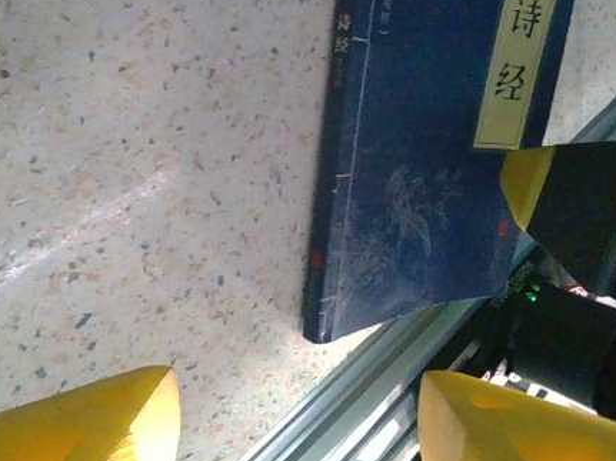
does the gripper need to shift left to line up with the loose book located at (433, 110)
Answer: no
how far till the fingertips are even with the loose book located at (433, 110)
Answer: About 15.4 cm.
